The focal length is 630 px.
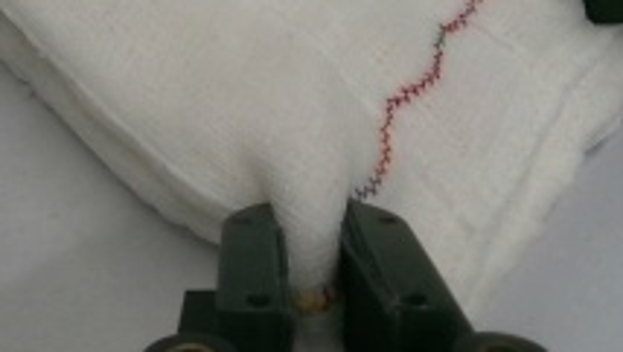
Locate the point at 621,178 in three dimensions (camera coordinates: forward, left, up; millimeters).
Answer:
(174, -80, -1)

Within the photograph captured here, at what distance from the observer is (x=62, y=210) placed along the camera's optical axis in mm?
116

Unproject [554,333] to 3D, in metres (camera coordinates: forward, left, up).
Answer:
(0.143, -0.053, -0.035)

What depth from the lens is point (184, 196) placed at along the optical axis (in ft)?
0.33

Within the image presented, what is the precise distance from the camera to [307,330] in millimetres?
96

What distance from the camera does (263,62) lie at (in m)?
0.11

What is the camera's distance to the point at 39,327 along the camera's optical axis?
10.4 cm

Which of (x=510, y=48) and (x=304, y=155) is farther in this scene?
(x=510, y=48)

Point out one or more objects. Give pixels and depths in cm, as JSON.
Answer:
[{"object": "cloth", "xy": [283, 48], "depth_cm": 11.3}]

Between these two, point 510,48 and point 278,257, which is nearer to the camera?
point 278,257

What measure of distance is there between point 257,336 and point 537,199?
9.0cm

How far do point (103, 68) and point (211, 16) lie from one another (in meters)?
0.02

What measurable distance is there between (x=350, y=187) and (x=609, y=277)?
8.3cm

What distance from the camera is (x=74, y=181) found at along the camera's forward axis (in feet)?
0.39

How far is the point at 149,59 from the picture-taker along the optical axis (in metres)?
0.10

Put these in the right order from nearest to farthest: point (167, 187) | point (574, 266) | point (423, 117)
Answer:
1. point (167, 187)
2. point (423, 117)
3. point (574, 266)

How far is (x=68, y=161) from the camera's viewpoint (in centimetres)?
12.0

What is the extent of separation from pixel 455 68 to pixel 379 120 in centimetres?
3.1
